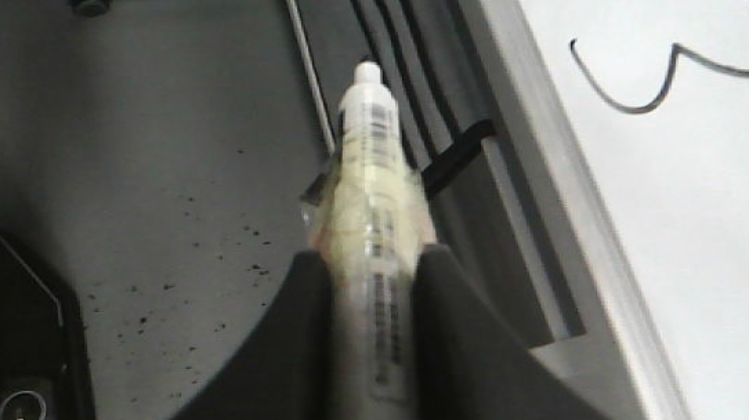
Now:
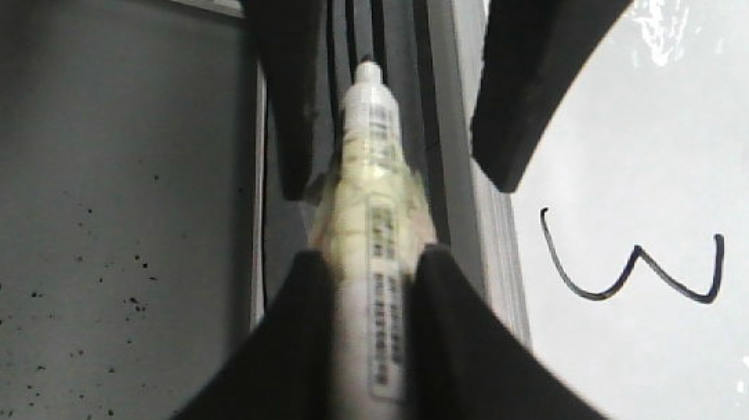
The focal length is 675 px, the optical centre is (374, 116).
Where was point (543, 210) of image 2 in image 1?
[572, 42]
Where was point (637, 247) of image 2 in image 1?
[675, 45]
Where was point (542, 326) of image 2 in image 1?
[599, 156]
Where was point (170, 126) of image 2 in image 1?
[236, 101]
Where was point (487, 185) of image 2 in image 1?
[508, 38]
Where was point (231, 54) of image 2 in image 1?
[270, 16]
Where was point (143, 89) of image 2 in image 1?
[200, 75]
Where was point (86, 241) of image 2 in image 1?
[196, 227]
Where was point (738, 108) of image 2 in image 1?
out of view
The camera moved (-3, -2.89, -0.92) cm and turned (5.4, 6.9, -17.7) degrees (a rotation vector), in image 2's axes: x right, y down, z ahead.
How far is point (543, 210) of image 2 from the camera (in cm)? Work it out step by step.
In image 1: (572, 42)
Lens distortion: small
Without the rotation = (572, 42) rotated by (-5.4, -6.9, 17.7) degrees = (490, 156)
Shift in y = 156 - 210 = -54 px
Pixels from centre = 156 - 116 = 40 px
Depth = (focal length * move down - pixels from centre * move ahead) / shift = (675 * (-2.89) - 40 * (-0.92)) / (-54) = (-1950.75 - (-36.8)) / (-54) = -1913.95 / (-54) = 35.4 cm
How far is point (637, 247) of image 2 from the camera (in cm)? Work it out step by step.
In image 1: (675, 45)
Lens distortion: small
Without the rotation = (675, 45) rotated by (-5.4, -6.9, 17.7) degrees = (581, 188)
Shift in y = 188 - 247 = -59 px
Pixels from centre = 188 - 116 = 72 px
Depth = (focal length * move down - pixels from centre * move ahead) / shift = (675 * (-2.89) - 72 * (-0.92)) / (-59) = (-1950.75 - (-66.24)) / (-59) = -1884.51 / (-59) = 31.9 cm
